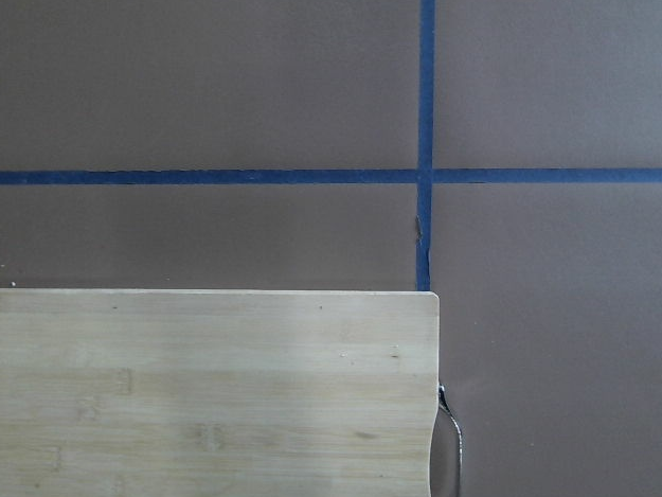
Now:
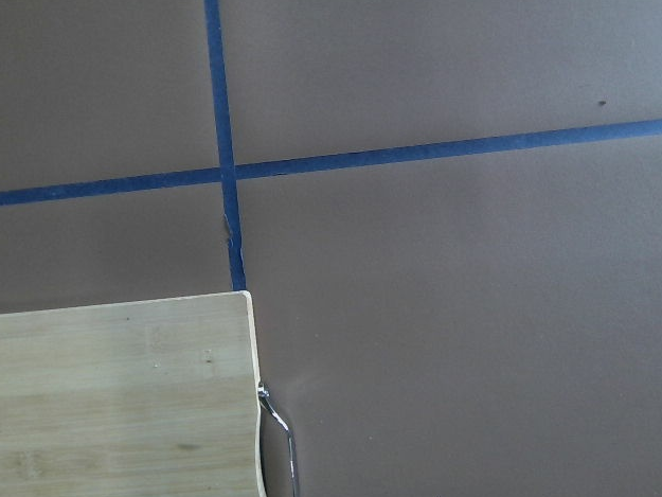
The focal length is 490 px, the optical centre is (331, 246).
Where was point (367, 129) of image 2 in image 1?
[566, 148]
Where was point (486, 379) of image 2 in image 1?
[650, 401]
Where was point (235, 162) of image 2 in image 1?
[433, 166]
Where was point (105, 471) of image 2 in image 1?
[283, 449]
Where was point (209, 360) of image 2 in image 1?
[395, 355]
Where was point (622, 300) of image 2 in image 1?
out of view
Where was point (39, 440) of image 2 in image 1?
[222, 414]
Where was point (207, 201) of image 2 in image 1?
[400, 201]
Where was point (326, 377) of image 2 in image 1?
[498, 383]
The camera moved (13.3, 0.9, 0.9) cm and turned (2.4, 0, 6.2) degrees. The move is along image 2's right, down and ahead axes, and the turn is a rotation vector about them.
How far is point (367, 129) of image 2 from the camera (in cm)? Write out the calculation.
In image 1: (566, 148)
Lens distortion: small
Without the rotation = (566, 148) rotated by (-2.4, 0, -6.2) degrees = (553, 145)
Disparity in x = 553 - 367 = 186 px
Pixels from centre = 553 - 331 = 222 px
Depth = (focal length * move right - pixels from centre * move ahead) / disparity = (490 * 13.3 - 222 * 0.9) / 186 = (6517 - 199.8) / 186 = 6317.2 / 186 = 34.0 cm
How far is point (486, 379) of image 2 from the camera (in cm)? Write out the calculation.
In image 1: (650, 401)
Lens distortion: small
Without the rotation = (650, 401) rotated by (-2.4, 0, -6.2) degrees = (670, 388)
Disparity in x = 670 - 486 = 184 px
Pixels from centre = 670 - 331 = 339 px
Depth = (focal length * move right - pixels from centre * move ahead) / disparity = (490 * 13.3 - 339 * 0.9) / 184 = (6517 - 305.1) / 184 = 6211.9 / 184 = 33.8 cm
